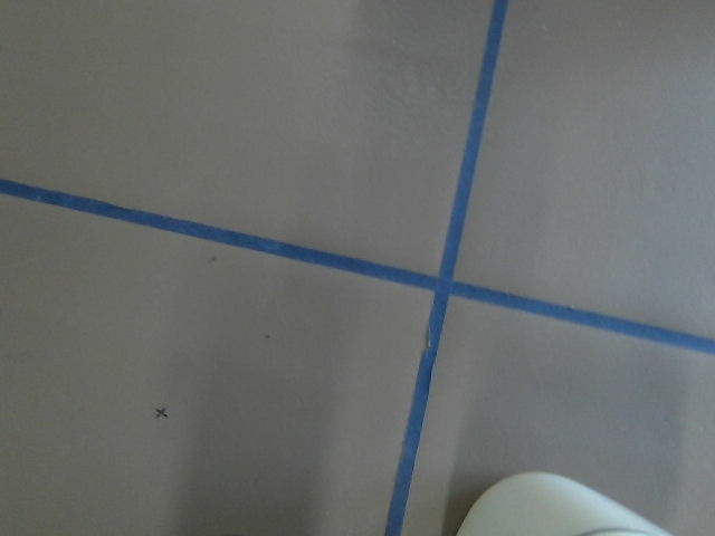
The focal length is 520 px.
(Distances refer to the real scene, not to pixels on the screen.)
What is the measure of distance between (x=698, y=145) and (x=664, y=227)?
0.07 m

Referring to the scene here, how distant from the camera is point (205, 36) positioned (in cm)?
37.7

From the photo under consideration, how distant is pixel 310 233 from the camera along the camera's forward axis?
35.9 centimetres

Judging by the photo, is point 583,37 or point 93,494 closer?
point 93,494

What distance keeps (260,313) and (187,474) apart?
4.54 inches

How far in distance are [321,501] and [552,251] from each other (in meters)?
0.23

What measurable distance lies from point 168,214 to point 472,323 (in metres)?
0.22

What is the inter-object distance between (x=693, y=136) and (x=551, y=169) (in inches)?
4.16

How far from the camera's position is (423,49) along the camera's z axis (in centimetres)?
37.5

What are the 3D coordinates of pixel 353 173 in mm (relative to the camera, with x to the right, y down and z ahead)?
(-4, -65, 364)

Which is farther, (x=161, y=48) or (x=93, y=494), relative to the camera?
(x=161, y=48)

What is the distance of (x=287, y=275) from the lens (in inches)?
13.98

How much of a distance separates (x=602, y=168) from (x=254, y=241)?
0.25 meters

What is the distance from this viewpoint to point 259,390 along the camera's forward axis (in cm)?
34.6

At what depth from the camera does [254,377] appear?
1.139 feet

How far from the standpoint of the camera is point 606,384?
347 millimetres

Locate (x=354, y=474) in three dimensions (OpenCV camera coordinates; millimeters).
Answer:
(-3, 137, 340)

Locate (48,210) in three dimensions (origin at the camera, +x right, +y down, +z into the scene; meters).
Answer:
(-0.217, -0.039, 0.361)

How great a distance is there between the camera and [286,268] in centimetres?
35.6

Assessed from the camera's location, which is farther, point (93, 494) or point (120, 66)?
point (120, 66)

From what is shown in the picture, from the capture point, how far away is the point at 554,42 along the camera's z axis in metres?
0.38
